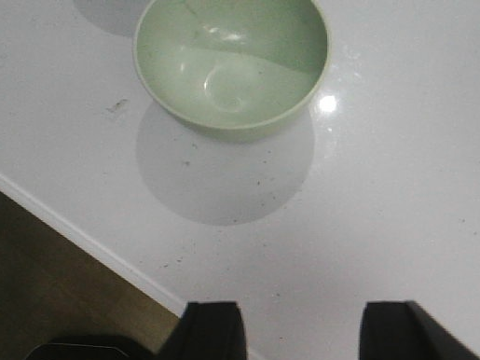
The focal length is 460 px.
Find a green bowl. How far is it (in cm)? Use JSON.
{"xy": [231, 65], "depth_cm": 36.7}
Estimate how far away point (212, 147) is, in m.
0.352
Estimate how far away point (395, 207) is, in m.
0.343
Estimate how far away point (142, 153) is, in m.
0.349
